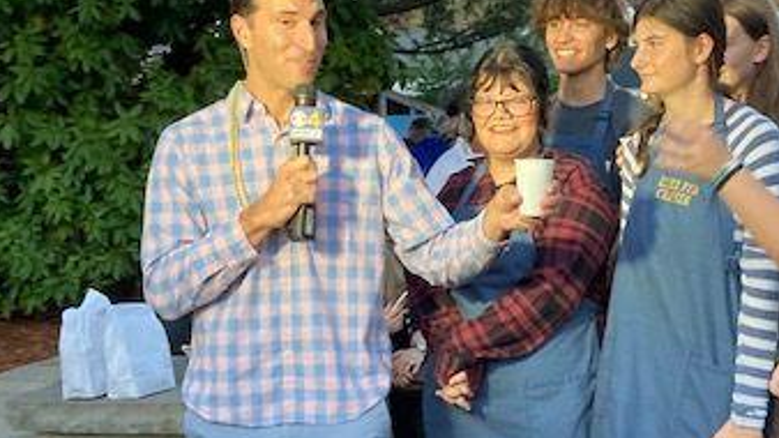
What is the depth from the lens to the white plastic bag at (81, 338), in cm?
417.6
